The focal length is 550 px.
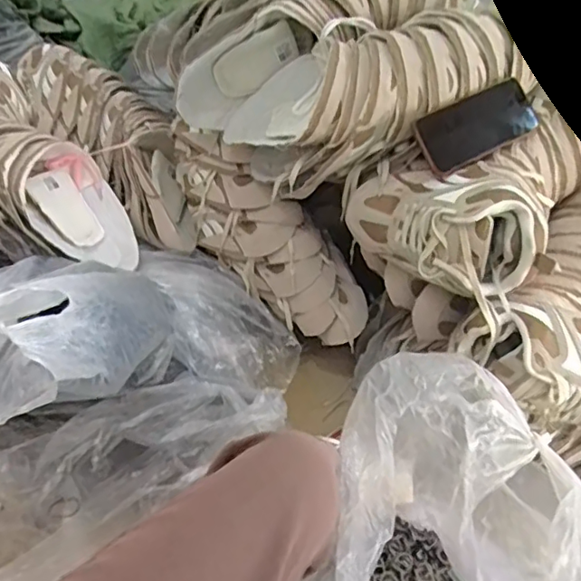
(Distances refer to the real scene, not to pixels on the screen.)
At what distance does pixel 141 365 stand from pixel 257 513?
0.368 meters

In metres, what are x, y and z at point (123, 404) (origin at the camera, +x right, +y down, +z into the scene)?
(-0.210, 0.144, 0.694)

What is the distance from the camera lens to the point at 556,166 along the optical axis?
2.338 feet

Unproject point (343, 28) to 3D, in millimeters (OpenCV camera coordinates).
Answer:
(74, -366, 772)

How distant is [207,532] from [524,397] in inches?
16.27

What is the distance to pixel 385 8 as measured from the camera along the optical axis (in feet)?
2.651

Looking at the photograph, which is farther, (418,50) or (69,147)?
(69,147)

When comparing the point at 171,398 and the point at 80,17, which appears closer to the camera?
the point at 171,398

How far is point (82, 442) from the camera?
2.180 feet

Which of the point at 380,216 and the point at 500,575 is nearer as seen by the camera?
the point at 500,575

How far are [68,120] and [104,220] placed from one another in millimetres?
226

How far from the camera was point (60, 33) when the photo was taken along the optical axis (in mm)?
1485

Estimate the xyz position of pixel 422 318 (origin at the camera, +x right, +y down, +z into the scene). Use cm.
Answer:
(17.9, 3.7, 74.9)

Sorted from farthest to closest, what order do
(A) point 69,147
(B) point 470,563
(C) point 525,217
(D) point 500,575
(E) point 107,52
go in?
1. (E) point 107,52
2. (A) point 69,147
3. (C) point 525,217
4. (D) point 500,575
5. (B) point 470,563

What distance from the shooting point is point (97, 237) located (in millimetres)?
872

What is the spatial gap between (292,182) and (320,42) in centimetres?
19.9

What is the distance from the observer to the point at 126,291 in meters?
0.658

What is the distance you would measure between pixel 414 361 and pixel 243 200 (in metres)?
0.427

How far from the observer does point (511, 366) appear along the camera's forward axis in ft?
2.068

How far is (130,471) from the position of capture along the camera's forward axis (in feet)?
1.875

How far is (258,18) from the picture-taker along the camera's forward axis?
2.538ft

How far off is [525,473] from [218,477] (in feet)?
1.086

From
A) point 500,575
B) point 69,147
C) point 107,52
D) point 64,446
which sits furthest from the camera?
point 107,52
